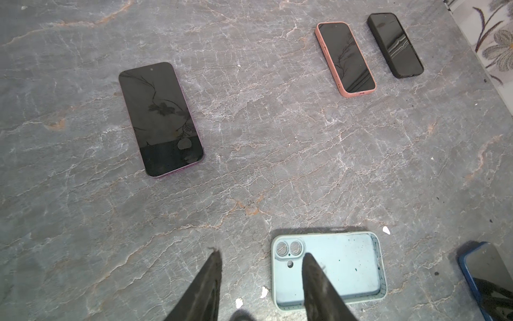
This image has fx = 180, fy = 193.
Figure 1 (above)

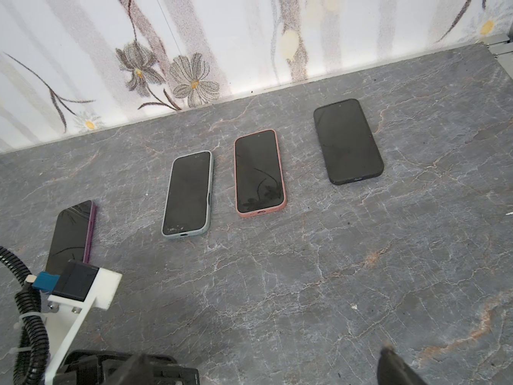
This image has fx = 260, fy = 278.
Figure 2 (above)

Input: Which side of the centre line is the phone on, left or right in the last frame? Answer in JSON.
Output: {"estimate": "right"}
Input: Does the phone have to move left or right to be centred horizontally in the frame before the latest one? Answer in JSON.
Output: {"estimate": "right"}
